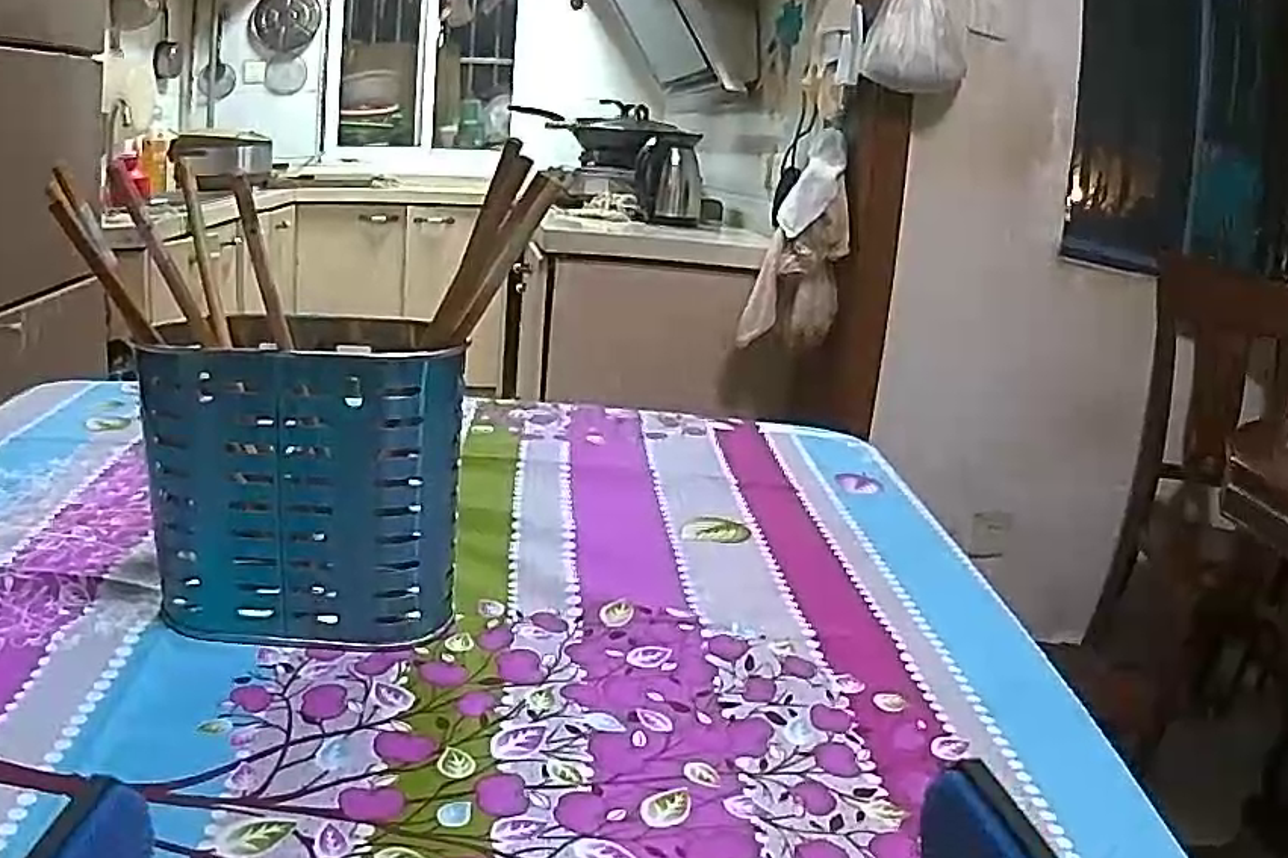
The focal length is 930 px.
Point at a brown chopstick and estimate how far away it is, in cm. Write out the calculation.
Pixel: (545, 192)
Edges: (435, 349), (560, 172)
Apparent size = √((560 − 435)² + (349 − 172)²) = 217 px
Actual size ≈ 9.1 cm
Distance = focal length × actual size ÷ apparent size = 930 × 9.1 ÷ 217 = 39.0 cm
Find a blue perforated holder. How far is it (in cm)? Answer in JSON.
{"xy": [301, 478], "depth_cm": 39.5}
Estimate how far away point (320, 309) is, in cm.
315.1
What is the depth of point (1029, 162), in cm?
142.2
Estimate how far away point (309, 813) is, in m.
0.323
